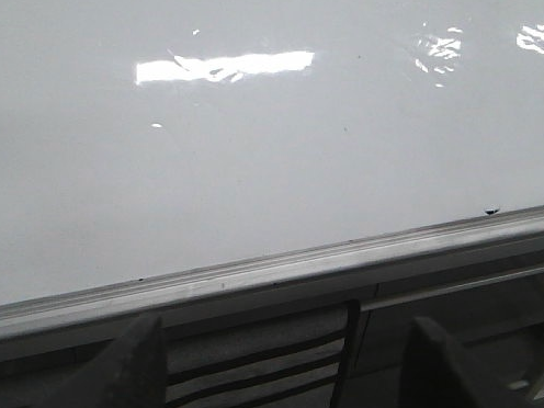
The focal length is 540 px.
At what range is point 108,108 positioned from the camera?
0.996 ft

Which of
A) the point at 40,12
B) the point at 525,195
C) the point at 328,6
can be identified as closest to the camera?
the point at 40,12

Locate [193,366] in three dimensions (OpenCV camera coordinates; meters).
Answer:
(-0.064, 0.133, 0.445)

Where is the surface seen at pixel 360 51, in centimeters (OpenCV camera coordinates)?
(5.5, -9.6, 33.7)

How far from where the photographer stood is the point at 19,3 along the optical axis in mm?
287

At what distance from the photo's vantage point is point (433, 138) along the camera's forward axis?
0.362 m

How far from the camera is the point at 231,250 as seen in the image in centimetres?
34.0

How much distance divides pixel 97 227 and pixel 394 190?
190 millimetres

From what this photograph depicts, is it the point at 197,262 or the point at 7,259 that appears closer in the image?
the point at 7,259

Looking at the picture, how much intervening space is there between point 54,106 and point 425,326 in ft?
0.827

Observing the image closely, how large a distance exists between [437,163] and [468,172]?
2.7cm

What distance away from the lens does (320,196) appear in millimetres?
348

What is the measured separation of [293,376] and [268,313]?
0.103m

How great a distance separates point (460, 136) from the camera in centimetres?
36.7

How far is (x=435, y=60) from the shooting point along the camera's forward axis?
35.1 centimetres

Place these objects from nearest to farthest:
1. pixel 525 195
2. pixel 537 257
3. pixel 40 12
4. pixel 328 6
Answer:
pixel 40 12 < pixel 328 6 < pixel 525 195 < pixel 537 257

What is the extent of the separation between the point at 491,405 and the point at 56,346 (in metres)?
0.312

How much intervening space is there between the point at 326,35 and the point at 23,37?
0.168m

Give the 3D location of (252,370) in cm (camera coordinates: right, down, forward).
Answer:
(-1.6, 14.4, 47.2)

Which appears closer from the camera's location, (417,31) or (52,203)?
(52,203)

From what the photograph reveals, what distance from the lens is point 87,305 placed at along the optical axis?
12.53 inches

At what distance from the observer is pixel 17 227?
302 millimetres

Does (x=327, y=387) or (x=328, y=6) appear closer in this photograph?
(x=328, y=6)
